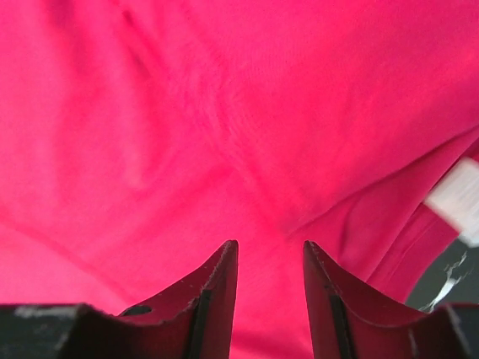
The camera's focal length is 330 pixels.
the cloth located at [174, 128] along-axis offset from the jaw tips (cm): 5.3
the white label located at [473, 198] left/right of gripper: right
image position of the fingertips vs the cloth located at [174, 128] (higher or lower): lower
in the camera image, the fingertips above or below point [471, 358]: above
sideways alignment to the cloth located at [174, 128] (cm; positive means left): +4.6
